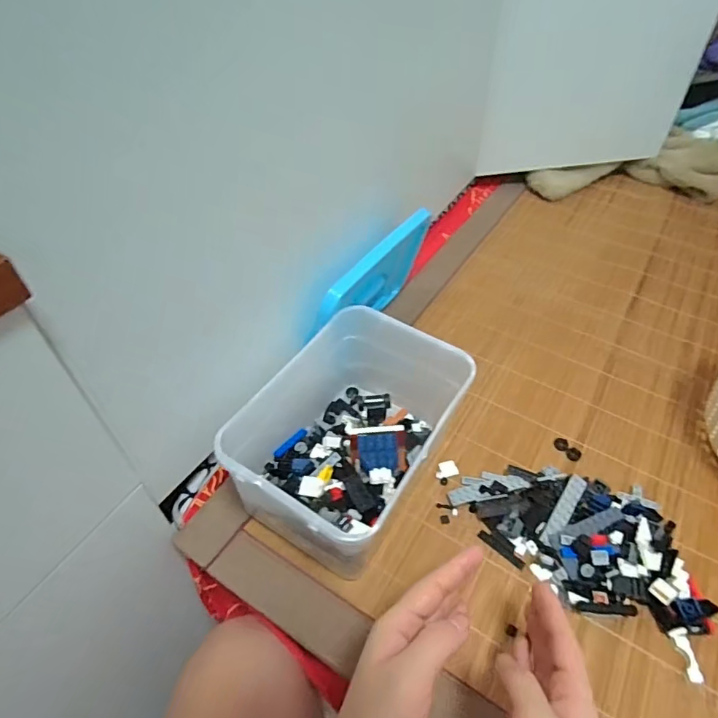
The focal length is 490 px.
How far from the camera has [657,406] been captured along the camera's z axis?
57.4 centimetres

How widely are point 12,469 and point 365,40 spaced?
0.563m

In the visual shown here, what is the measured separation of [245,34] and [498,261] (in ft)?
1.546

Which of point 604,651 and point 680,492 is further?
point 680,492

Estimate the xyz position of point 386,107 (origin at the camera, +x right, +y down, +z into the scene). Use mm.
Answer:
(37, -327, 637)

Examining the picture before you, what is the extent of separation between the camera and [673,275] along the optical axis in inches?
29.17

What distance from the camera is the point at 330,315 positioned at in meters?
0.492

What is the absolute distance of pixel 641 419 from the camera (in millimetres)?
560

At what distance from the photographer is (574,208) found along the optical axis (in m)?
0.872

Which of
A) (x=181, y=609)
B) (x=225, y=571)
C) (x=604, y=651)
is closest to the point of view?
(x=604, y=651)

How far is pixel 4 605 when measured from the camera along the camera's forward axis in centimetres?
33.2

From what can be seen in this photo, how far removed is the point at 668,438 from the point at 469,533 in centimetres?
26.1

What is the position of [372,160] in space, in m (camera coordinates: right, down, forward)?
(0.018, -0.262, 0.648)

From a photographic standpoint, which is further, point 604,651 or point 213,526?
point 213,526

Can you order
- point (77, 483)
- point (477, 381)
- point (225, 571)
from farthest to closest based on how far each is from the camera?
point (477, 381) > point (225, 571) > point (77, 483)

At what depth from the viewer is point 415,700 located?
10.34 inches

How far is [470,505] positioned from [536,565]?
7.7 cm

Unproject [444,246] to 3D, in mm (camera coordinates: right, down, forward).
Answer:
(137, -181, 787)

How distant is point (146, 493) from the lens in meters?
0.419

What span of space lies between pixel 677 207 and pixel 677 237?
0.099 meters

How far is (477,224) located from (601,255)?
202 mm

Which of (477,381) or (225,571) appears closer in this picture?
(225,571)

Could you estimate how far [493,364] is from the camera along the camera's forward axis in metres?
0.609
